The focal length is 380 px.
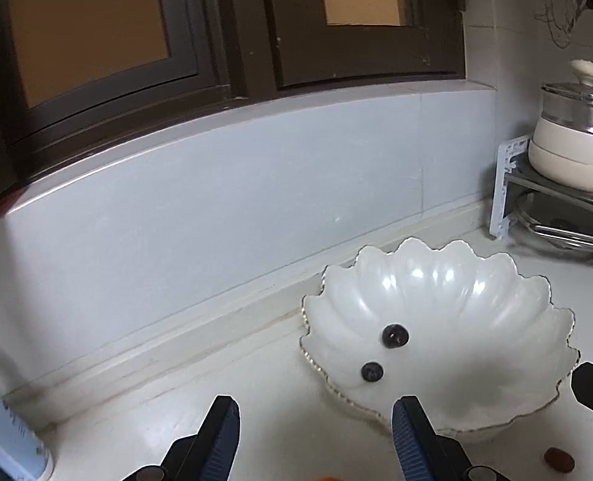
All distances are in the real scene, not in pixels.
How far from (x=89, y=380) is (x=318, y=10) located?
52.9 cm

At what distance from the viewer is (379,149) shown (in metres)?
0.47

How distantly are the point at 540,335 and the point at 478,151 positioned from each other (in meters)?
0.35

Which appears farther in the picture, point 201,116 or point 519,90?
point 519,90

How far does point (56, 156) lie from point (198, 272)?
0.753 ft

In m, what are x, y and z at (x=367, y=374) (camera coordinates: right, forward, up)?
(0.070, 0.349, -0.131)

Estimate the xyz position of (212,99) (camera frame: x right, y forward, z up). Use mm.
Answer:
(-107, 456, 185)

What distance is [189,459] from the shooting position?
7.7cm

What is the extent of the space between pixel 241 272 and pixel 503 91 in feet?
1.72

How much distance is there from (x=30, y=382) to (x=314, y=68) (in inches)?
20.37

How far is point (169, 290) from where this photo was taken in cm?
40.1

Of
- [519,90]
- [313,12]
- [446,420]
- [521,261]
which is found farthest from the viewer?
[519,90]

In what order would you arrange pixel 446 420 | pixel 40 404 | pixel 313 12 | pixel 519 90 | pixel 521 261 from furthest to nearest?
pixel 519 90 > pixel 521 261 > pixel 313 12 > pixel 40 404 > pixel 446 420

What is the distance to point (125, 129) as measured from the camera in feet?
1.36

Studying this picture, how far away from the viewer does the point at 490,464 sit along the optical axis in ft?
0.83

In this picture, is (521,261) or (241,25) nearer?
(241,25)

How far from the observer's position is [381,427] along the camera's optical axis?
1.025 feet

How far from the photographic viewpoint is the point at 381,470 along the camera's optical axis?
0.27 m

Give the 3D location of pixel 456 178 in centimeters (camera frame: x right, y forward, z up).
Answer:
(25.5, 56.7, 10.7)

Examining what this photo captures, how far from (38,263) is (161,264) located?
5.29 inches

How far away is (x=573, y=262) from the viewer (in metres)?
0.50

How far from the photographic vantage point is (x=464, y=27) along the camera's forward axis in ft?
1.76

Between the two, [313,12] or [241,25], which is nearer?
[241,25]
